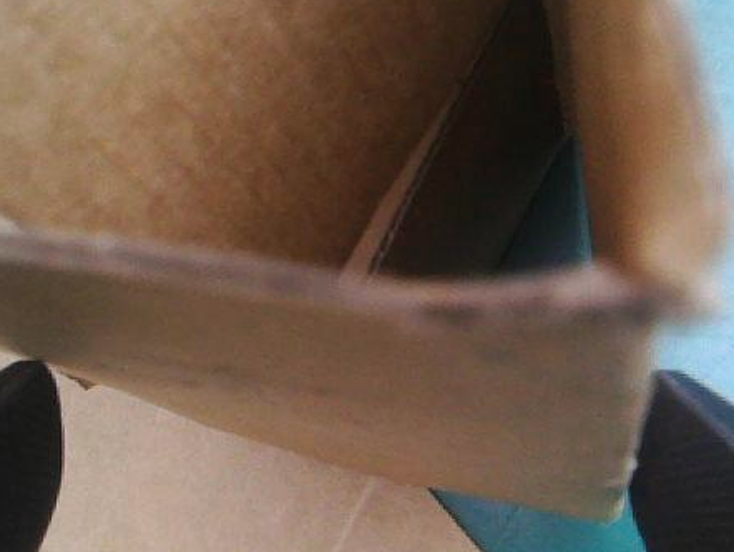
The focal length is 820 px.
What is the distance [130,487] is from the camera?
236mm

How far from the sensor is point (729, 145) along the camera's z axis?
211 mm

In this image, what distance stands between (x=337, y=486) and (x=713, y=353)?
0.327 feet

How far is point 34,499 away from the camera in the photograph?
11.4 centimetres

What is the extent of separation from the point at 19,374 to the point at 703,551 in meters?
0.090

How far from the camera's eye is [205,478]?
231 millimetres

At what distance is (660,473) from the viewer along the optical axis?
11.7cm

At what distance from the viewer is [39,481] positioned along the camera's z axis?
115 mm

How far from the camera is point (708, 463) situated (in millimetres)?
104

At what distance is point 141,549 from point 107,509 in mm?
16

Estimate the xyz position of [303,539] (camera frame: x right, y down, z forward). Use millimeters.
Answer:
(-17, 68, 221)

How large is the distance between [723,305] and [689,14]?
0.072 metres

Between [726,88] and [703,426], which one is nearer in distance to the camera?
[703,426]

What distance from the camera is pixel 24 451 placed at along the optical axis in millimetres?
109

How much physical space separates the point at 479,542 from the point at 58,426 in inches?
4.78

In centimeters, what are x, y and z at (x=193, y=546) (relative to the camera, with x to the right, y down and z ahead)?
(-4.7, 7.2, 22.8)

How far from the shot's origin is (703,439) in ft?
0.344

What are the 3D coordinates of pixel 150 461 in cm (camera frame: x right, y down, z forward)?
(-6.1, 5.2, 23.6)
